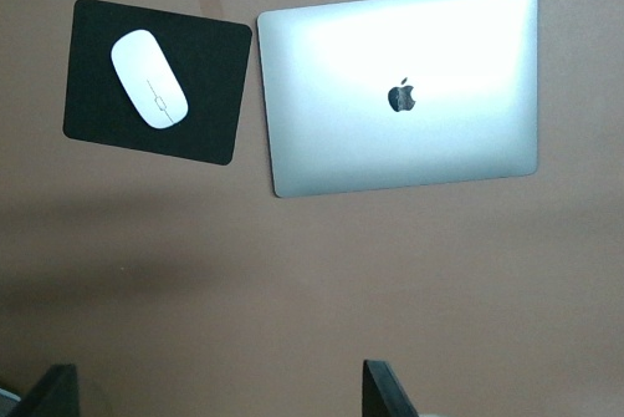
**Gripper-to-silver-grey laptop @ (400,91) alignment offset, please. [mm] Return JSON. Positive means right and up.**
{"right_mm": 175, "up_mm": 140}

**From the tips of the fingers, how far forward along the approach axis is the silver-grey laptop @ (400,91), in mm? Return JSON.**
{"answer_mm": 390}

